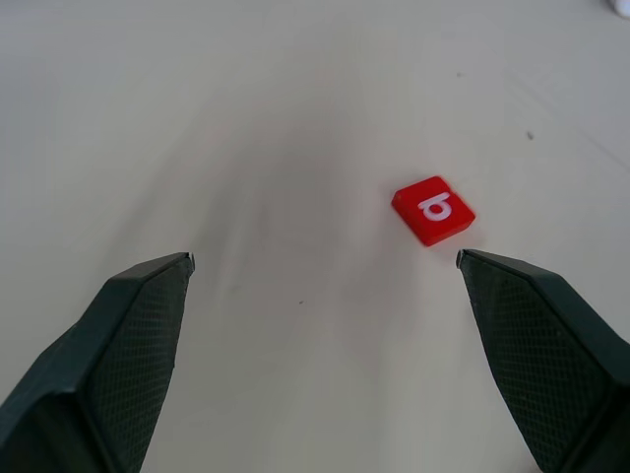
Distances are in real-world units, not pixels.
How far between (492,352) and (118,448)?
7.6cm

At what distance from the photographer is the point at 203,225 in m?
0.190

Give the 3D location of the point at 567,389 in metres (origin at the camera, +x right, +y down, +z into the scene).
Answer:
(0.042, 0.025, 0.062)

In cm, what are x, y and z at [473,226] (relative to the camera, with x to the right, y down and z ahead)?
(9.0, -0.6, 21.3)

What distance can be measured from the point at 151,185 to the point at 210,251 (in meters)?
0.052

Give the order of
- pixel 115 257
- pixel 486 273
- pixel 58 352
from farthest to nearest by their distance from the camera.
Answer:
pixel 115 257, pixel 486 273, pixel 58 352

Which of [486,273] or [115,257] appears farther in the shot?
[115,257]

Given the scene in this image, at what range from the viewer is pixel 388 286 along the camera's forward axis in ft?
0.596

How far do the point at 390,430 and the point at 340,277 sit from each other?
7.4 cm

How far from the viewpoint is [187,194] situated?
200mm

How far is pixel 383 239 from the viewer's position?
20.0 cm

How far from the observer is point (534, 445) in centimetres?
7.0

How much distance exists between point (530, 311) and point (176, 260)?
7.7cm

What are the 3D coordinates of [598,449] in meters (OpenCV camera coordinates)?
(0.043, 0.032, 0.058)

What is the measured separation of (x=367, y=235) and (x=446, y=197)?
4.6cm

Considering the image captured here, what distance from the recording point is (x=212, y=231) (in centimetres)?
18.9

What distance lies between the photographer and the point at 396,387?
5.44 inches

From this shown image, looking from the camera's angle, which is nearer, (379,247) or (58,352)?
(58,352)

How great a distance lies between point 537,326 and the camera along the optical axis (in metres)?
0.069

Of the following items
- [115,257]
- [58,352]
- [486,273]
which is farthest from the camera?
[115,257]

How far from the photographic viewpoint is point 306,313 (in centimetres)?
16.6

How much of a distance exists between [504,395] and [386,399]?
0.197 ft

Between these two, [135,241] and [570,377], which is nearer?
[570,377]
